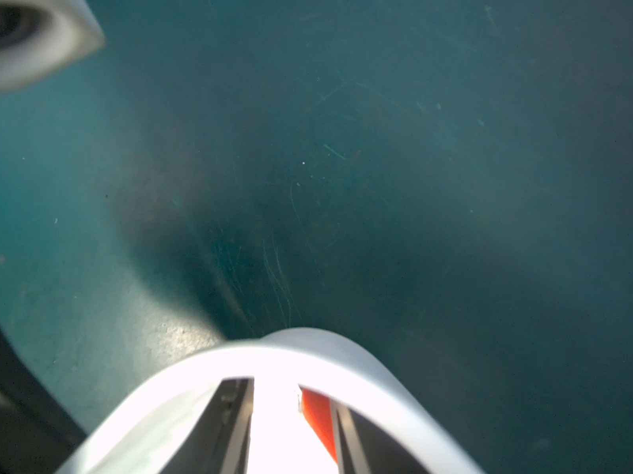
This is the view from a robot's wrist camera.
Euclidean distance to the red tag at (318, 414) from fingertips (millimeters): 14
